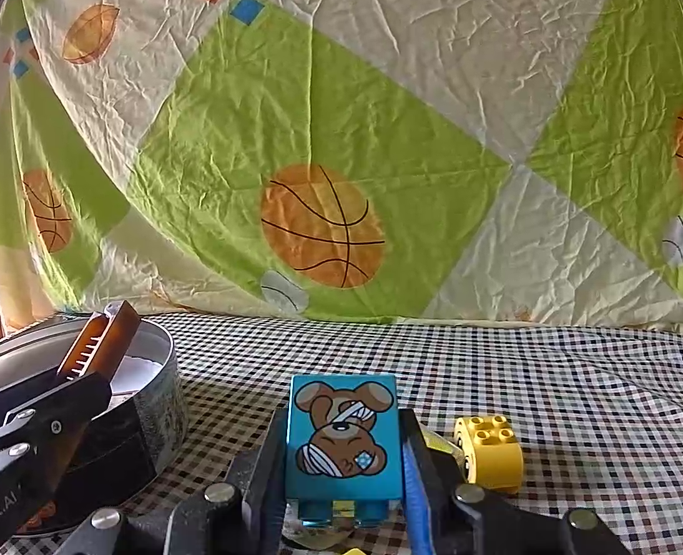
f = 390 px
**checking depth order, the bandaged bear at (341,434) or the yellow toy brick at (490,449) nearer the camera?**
It looks like the bandaged bear is nearer.

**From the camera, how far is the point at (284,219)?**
Looks like 47.8 centimeters.

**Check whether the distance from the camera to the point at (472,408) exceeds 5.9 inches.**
Yep.

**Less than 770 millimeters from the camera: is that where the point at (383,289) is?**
Yep.

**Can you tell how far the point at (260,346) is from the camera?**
The depth is 45.2 centimeters.

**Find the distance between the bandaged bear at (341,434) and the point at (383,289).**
I get 39.4 centimeters.

